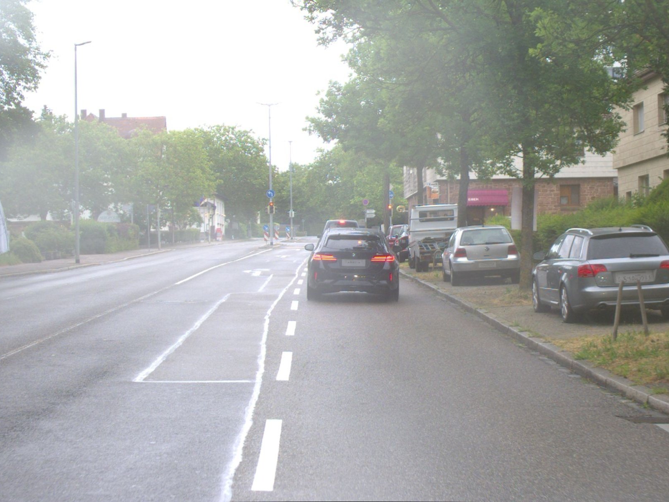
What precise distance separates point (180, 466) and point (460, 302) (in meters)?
19.7

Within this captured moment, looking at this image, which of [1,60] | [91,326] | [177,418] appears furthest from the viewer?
[1,60]

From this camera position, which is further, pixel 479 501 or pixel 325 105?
pixel 325 105

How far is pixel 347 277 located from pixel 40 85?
1228 inches

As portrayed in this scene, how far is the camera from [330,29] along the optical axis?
2889 cm

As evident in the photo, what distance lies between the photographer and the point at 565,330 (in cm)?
2039

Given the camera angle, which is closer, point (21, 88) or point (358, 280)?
point (358, 280)

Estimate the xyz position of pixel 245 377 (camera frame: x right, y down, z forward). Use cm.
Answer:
(-90, 127, 1450)

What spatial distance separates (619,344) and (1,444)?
8.77 meters

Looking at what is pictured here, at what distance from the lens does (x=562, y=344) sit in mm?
18115

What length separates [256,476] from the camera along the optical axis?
8793 mm

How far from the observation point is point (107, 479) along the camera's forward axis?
8.78 metres

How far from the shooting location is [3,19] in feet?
172

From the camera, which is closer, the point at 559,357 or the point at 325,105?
the point at 559,357

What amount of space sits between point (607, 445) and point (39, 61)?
1822 inches

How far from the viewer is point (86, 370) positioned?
15.0m

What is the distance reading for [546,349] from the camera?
1860 centimetres

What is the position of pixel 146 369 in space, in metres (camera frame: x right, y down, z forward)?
(-2.01, 1.25, 15.30)

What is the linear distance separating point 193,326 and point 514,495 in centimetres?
1354

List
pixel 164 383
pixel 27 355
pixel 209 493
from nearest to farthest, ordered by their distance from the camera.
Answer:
pixel 209 493
pixel 164 383
pixel 27 355

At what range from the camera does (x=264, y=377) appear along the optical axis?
1451 centimetres

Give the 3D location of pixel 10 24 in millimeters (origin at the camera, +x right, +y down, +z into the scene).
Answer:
(-11798, -8203, 52142)

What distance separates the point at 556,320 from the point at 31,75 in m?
36.6
